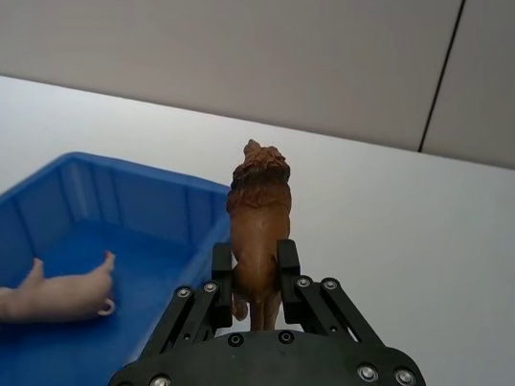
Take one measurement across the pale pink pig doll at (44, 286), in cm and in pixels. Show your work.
Real size ≈ 4.7 cm
Opposite edges: (39, 260), (51, 322)
Size in the image = √((51 - 39)² + (322 - 260)²) = 63 px
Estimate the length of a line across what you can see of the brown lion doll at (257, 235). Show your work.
Real size ≈ 2.6 cm
Opposite edges: (231, 235), (289, 235)
Size in the image = 289 - 231 = 58 px
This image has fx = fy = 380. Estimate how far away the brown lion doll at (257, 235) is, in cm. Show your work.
Depth = focal length · real size / size in the image = 380 · 2.6 / 58 = 17.0 cm
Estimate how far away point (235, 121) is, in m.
0.548
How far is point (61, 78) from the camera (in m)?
0.656
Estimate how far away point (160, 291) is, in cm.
29.5
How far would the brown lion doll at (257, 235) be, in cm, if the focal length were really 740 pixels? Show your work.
Depth = focal length · real size / size in the image = 740 · 2.6 / 58 = 33.2 cm
